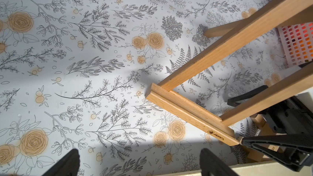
> Is the easel located at <198, 111> right of the gripper or left of it?
Right
> Depth estimate for the easel located at <198, 111>, please.
227 millimetres
